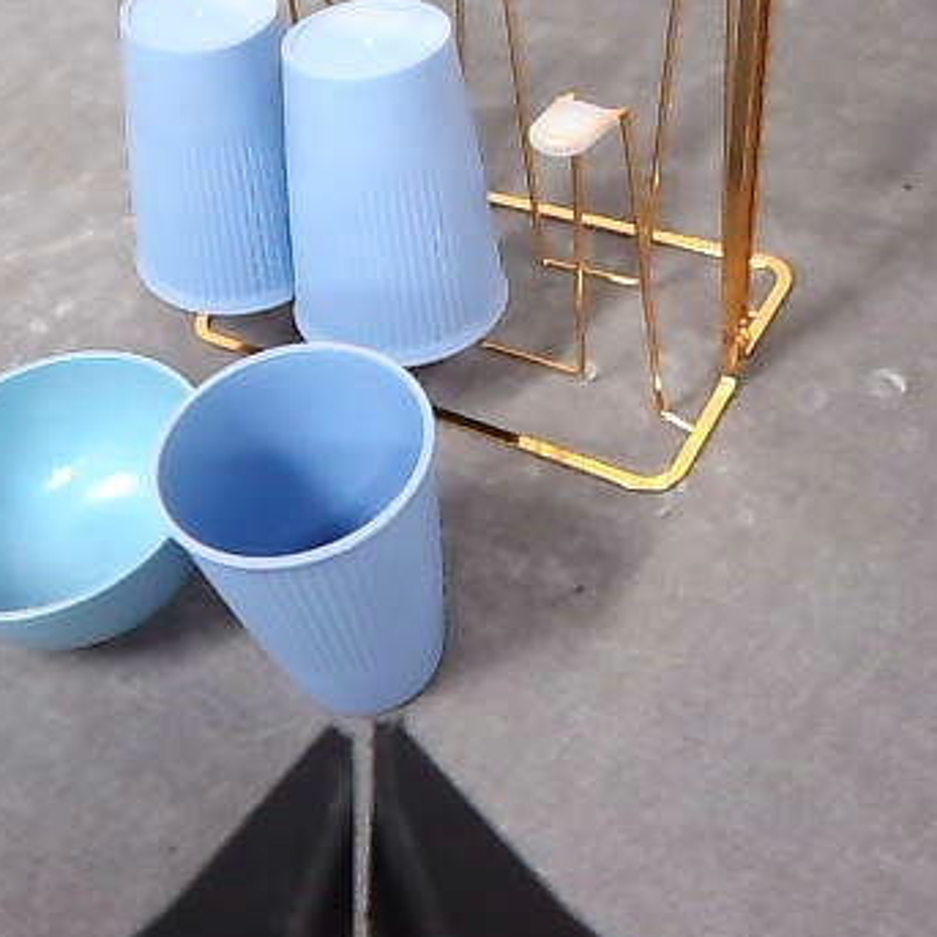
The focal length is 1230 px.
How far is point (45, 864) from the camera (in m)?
0.40
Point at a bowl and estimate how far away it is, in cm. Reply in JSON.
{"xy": [31, 498], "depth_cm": 47.7}
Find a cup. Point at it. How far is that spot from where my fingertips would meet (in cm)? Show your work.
Where the fingertips would meet: pixel (365, 767), depth ≈ 12.3 cm
Cup: pixel (310, 520), depth ≈ 41.2 cm
Ahead = object depth - fingertip depth = 41.2 - 12.3 = 28.9 cm
Right of the fingertips ≈ -1.6 cm
Down from the fingertips ≈ -1.3 cm
Total distance = sqrt(ahead^2 + right^2 + down^2) = sqrt(28.9^2 + (-1.6)^2 + (-1.3)^2) = 29.0 cm
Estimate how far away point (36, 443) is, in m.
0.48
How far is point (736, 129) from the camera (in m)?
0.38
